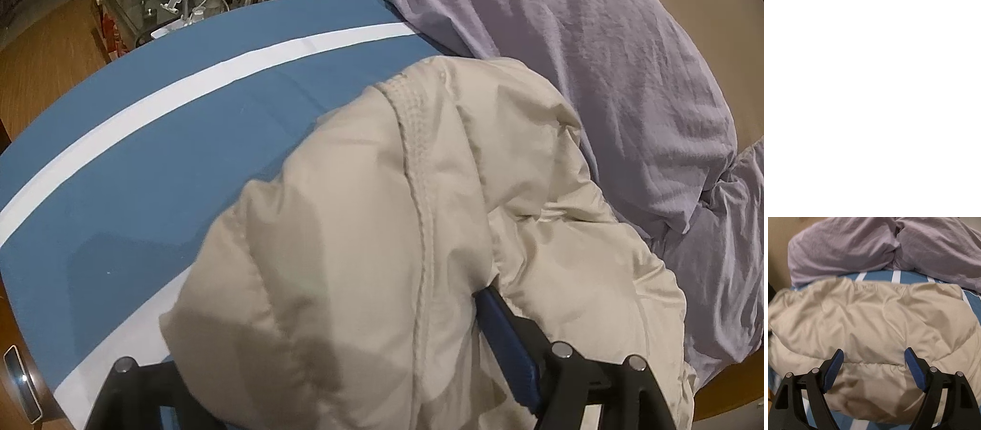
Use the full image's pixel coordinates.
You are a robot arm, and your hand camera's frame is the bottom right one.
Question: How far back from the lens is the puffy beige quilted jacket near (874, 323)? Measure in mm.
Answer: Looks like 134 mm.

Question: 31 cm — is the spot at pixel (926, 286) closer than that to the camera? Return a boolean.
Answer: True

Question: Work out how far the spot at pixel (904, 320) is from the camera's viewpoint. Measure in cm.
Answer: Close to 13.5 cm.

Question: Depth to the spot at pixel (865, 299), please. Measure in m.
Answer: It's 0.165 m away.

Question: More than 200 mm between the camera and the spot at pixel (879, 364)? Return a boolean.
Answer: False

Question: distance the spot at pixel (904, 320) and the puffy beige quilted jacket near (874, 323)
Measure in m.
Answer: Roughly 0.041 m.

